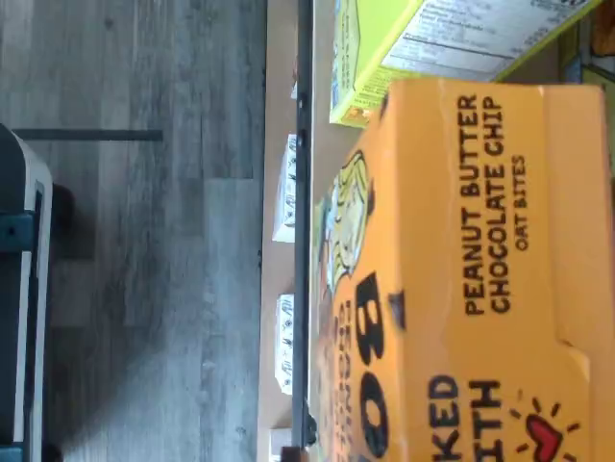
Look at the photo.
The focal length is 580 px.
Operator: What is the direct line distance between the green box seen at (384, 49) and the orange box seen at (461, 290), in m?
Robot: Approximately 0.108 m
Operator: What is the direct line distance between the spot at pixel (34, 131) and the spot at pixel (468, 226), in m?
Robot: Approximately 1.006 m
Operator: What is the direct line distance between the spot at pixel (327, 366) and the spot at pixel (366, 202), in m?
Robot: Approximately 0.080 m
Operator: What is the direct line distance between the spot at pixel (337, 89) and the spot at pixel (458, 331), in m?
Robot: Approximately 0.167 m
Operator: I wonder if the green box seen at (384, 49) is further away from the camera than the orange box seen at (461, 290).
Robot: Yes
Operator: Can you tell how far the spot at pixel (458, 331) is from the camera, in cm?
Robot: Approximately 11.9 cm
